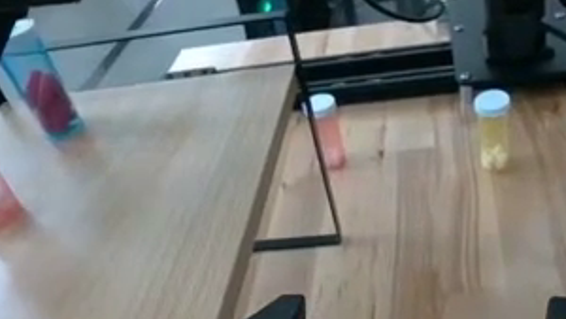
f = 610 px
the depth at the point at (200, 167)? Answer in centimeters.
Somewhere near 31.3 centimeters.
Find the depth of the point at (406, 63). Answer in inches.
Looks like 24.7 inches.
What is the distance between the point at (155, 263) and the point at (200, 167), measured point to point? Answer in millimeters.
roughly 66 millimeters
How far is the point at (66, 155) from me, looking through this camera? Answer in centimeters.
35.4 centimeters from the camera.
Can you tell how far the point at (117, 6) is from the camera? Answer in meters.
Roughly 3.530 meters from the viewpoint.
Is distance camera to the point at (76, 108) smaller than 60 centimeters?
yes
